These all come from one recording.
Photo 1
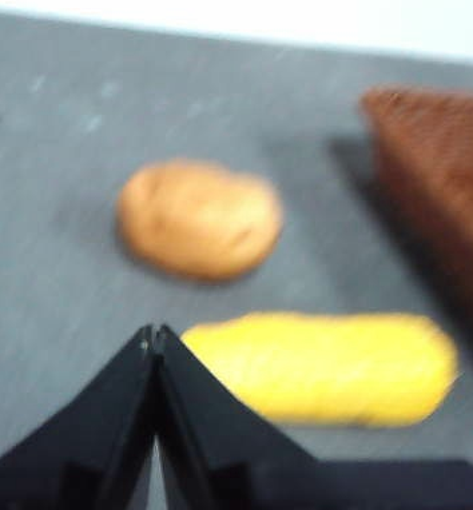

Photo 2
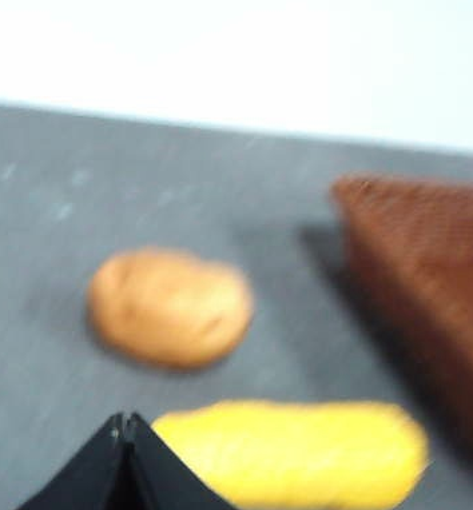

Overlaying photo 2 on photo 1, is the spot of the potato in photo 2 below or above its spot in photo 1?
Below.
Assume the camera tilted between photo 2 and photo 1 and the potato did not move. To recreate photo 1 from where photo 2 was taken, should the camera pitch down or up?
Down.
